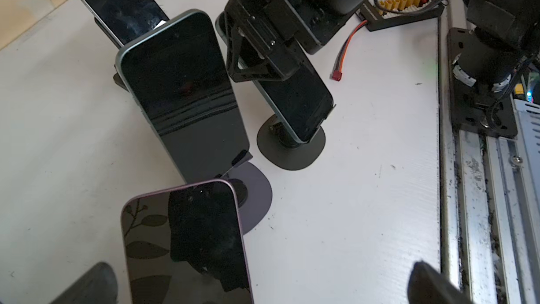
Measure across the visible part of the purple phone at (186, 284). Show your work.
True span ≈ 6.8 cm
Edges: (131, 292), (248, 276)
Span in the image = sqrt((248 - 131)^2 + (292 - 276)^2) = 118 px
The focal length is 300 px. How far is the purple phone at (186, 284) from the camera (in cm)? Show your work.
Depth = focal length * true span / span in the image = 300 * 6.8 / 118 = 17.3 cm
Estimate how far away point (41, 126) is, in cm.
40.0
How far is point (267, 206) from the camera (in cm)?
31.7
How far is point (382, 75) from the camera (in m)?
0.434
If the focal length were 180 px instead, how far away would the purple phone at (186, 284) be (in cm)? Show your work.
Depth = focal length * true span / span in the image = 180 * 6.8 / 118 = 10.4 cm
